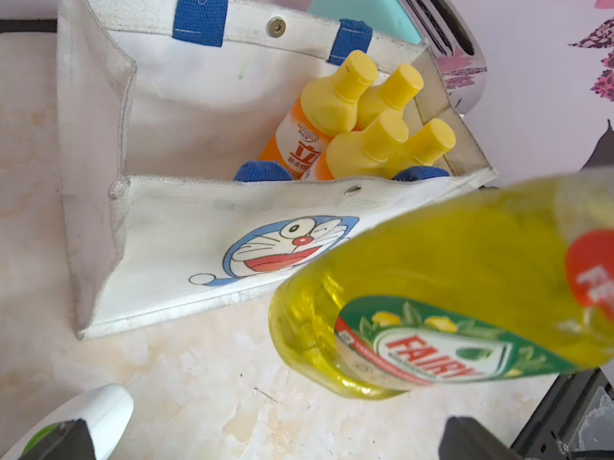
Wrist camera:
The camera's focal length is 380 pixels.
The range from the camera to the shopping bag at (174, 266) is 0.267 m.
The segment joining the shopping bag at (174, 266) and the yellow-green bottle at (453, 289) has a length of 0.200 m.
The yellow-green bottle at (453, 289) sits 0.126 m from the camera.
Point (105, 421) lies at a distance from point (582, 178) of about 0.226 m.
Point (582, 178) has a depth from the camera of 0.116 m.
